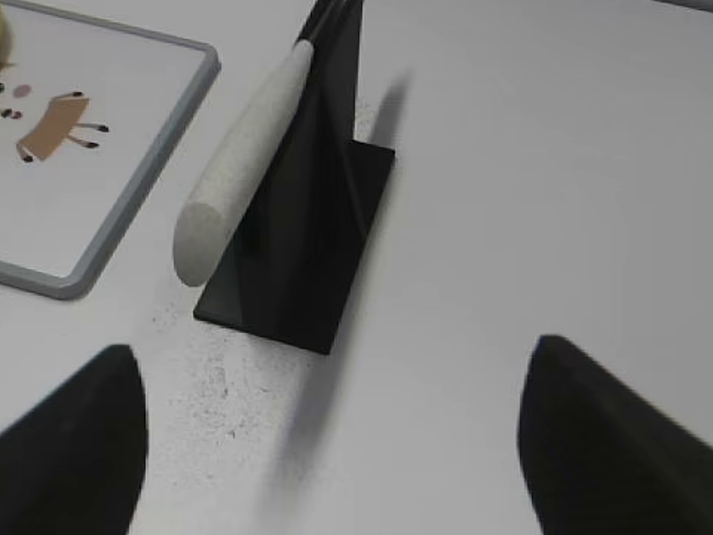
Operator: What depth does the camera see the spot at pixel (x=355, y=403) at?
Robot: Roughly 375 millimeters from the viewpoint.
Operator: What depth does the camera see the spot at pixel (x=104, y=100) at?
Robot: Roughly 481 millimeters from the viewpoint.
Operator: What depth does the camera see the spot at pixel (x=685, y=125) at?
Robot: Roughly 502 millimeters from the viewpoint.
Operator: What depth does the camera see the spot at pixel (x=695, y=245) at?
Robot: Roughly 443 millimeters from the viewpoint.
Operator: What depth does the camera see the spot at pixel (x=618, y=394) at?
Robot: Roughly 99 millimeters from the viewpoint.
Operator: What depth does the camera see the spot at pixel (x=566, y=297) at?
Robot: Roughly 418 millimeters from the viewpoint.
